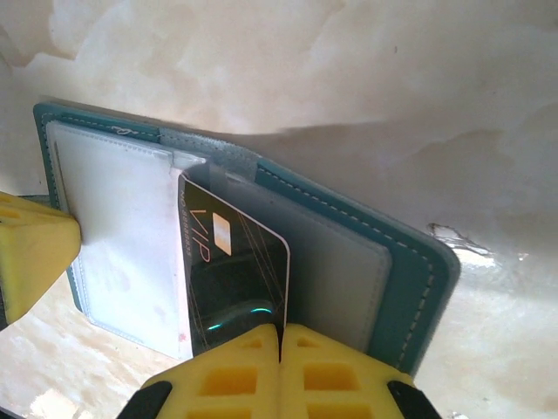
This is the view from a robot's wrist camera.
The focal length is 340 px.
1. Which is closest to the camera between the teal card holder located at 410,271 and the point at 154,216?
teal card holder located at 410,271
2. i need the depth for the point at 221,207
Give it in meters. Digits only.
0.10
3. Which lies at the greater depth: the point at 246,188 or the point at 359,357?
point at 246,188
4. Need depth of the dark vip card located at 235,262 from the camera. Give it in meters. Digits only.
0.11
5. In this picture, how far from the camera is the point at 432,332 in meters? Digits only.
0.10
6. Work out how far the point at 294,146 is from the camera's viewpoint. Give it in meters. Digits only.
0.10
